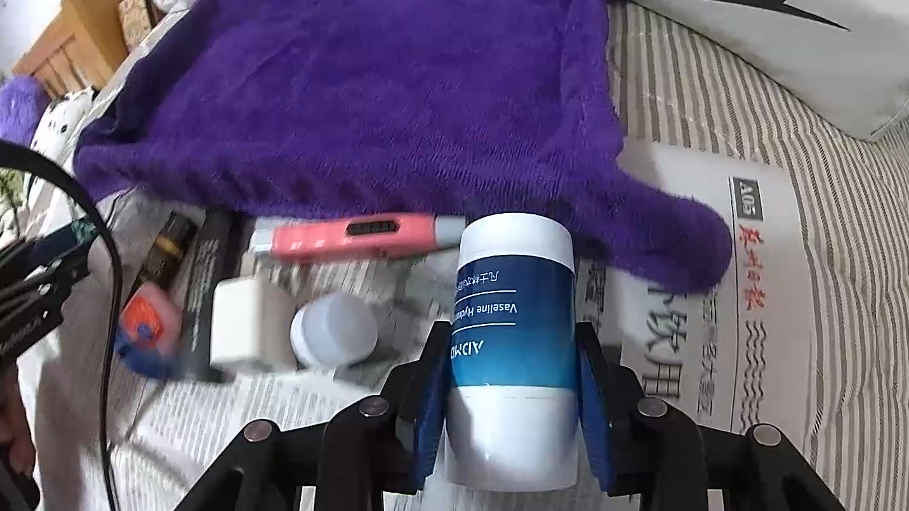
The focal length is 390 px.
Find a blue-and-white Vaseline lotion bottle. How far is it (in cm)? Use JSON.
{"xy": [513, 399], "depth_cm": 8.6}
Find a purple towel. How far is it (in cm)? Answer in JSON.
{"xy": [436, 75], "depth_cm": 18.5}
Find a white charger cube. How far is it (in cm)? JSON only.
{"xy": [252, 312], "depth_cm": 10.4}
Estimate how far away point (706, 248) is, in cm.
11.8
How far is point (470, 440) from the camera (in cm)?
8.5
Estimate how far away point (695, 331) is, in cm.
12.5
